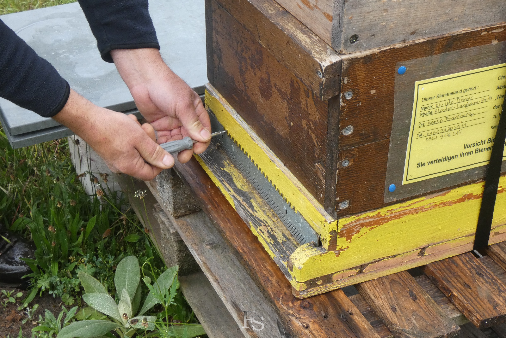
**Question:** Judging from the image, how far is the broad green leaf @ (159, 288) from the screwdriver @ (183, 144)? [centimeters]
**Answer:** roughly 26 cm

**Question:** What's the z-distance of the broad green leaf @ (159, 288) from the camera? [centimeters]
**Answer:** roughly 145 cm

